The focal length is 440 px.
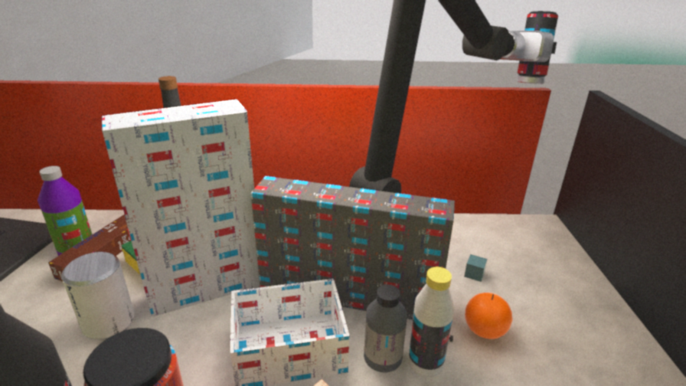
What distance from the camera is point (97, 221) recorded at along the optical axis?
0.929 metres

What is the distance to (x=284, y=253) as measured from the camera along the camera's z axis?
0.697 m

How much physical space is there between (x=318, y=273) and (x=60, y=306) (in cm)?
41.7

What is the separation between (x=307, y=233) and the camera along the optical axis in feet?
2.189

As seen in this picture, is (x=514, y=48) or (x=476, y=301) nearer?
(x=476, y=301)

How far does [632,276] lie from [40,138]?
1.307 m

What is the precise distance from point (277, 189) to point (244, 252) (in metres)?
0.129

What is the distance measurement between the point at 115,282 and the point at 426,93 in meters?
0.761

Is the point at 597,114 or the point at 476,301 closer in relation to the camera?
the point at 476,301

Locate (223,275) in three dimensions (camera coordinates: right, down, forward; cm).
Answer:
(-19.4, 13.3, 72.0)

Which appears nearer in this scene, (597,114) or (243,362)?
(243,362)

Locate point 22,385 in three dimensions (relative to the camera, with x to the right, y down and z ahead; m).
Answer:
(-0.268, 0.161, 0.373)

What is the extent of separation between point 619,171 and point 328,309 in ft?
1.792

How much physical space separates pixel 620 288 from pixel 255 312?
61.1cm

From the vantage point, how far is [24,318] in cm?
69.1

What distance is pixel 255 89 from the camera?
104.5 cm

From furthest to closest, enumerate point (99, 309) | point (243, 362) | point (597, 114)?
1. point (597, 114)
2. point (99, 309)
3. point (243, 362)

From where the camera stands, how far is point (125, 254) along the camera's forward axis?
2.618 feet

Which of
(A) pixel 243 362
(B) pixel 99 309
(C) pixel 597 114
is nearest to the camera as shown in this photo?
(A) pixel 243 362

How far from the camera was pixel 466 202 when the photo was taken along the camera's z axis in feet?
3.940

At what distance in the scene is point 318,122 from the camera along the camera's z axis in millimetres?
1086

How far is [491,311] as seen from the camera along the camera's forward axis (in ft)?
2.097

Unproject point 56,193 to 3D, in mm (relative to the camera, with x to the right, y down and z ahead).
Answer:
(-492, 1, 763)
